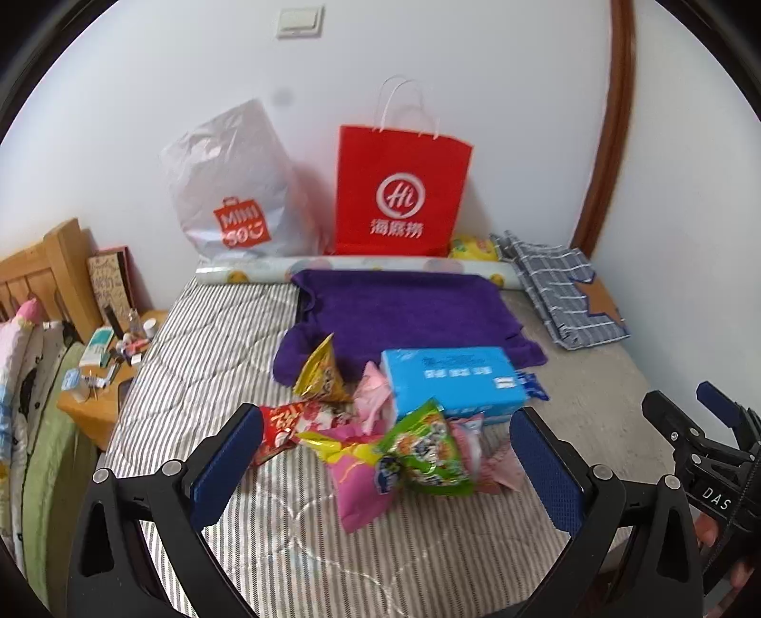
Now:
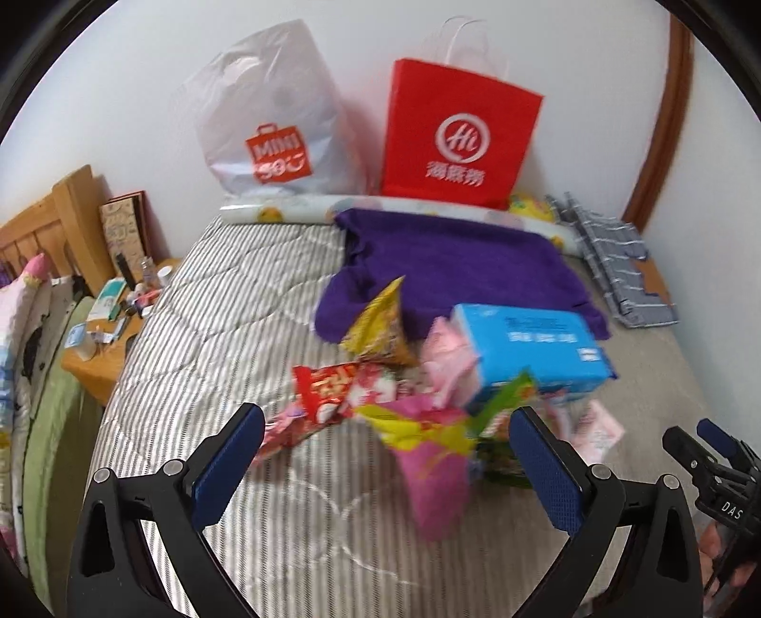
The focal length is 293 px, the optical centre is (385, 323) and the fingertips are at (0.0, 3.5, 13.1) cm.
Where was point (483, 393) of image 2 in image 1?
[401, 421]
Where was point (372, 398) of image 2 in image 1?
[314, 427]
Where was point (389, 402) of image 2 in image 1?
[326, 430]
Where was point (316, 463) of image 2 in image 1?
[275, 478]
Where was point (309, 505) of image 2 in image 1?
[271, 510]
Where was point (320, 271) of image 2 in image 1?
[279, 326]
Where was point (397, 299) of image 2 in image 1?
[330, 351]
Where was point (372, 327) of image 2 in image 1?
[311, 374]
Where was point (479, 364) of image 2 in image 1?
[395, 398]
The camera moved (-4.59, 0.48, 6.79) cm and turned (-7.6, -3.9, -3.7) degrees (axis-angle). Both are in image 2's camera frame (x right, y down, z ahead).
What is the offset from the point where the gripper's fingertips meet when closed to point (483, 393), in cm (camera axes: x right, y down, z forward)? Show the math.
Same point in image 1: (401, 421)
Lens distortion: too large to triangulate
Depth by eye ≈ 21.4 cm
Right of the camera ≈ 7.6 cm
Down from the camera ≈ 5.4 cm
From the fingertips = (right, down, depth) − fingertips = (7.6, 5.4, 21.4) − (0.0, 3.5, 13.1) = (7.6, 1.9, 8.3) cm
Is that point where the fingertips would close? no
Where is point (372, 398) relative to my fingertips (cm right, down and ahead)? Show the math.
Same point in image 1: (314, 427)
Lens distortion: too large to triangulate
Depth by eye ≈ 21.2 cm
Right of the camera = (x − centre x) × depth ÷ focal length = (372 − 385) × 21.2 ÷ 293 = -0.9 cm
Down from the camera = (y − centre y) × depth ÷ focal length = (398 − 323) × 21.2 ÷ 293 = 5.4 cm
From the fingertips = (right, down, depth) − fingertips = (-0.9, 5.4, 21.2) − (0.0, 3.5, 13.1) = (-0.9, 1.9, 8.1) cm
Is that point where the fingertips would close? no
